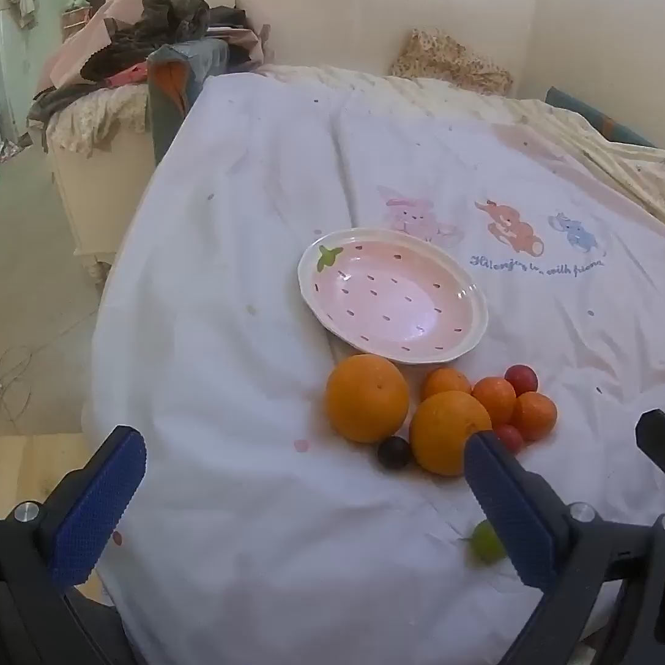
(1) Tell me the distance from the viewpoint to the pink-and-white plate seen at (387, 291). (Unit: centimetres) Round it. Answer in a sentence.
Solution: The pink-and-white plate seen at (387, 291) is at a depth of 40 centimetres.
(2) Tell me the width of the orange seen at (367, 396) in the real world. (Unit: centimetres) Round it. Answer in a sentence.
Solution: The real width of the orange seen at (367, 396) is roughly 6 centimetres.
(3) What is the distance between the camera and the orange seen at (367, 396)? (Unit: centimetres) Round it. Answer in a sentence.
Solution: From where the picture was taken, the orange seen at (367, 396) is about 25 centimetres away.
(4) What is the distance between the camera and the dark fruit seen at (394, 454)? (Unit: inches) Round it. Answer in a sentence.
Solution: The depth of the dark fruit seen at (394, 454) is 10 inches.
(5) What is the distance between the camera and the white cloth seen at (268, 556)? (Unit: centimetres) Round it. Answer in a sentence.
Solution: The white cloth seen at (268, 556) sits 19 centimetres from the camera.
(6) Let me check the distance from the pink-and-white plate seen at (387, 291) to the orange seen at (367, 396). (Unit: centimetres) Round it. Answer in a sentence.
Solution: The estimated distance from the orange seen at (367, 396) to the pink-and-white plate seen at (387, 291) is 18 centimetres.
